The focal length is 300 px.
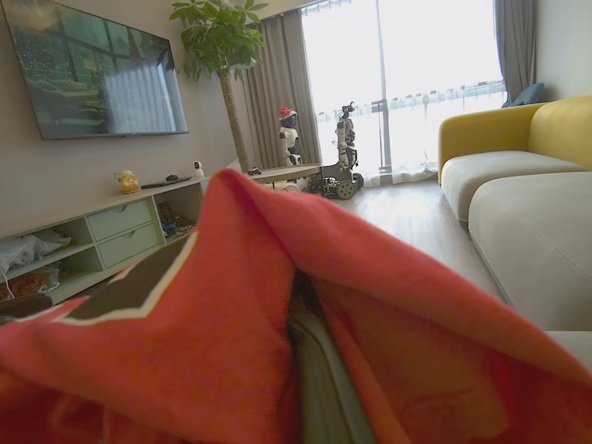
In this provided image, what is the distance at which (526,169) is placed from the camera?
5.019ft

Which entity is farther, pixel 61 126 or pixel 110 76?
pixel 110 76

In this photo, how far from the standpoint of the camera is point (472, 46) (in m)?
3.29

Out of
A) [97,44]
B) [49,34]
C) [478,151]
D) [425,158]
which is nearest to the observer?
[49,34]

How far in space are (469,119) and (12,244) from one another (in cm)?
308.7

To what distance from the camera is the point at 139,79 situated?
2162 millimetres

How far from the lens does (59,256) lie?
1.38 m

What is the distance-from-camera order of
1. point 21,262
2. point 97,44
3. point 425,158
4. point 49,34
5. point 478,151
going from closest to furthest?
point 21,262 < point 49,34 < point 97,44 < point 478,151 < point 425,158

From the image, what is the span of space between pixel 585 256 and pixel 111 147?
2.33 m

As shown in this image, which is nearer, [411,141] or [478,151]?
[478,151]

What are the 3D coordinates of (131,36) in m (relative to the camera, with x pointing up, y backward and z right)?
(1.350, -2.133, -1.191)

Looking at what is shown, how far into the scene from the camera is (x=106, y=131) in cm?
188.3

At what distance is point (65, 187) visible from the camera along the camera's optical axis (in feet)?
5.51

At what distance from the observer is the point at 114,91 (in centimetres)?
196.1

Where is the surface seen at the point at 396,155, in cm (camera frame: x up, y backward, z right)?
(80.7, -376.9, 120.4)

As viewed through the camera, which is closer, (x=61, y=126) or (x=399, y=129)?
(x=61, y=126)

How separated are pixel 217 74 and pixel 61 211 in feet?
6.65

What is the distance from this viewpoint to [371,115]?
374.8 centimetres

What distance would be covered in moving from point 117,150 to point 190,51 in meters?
1.31

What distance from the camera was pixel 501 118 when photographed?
2.43m

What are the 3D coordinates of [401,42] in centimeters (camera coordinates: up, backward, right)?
(203.2, -349.6, 118.4)

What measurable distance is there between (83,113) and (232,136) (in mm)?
1436

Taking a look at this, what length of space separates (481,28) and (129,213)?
3807 millimetres
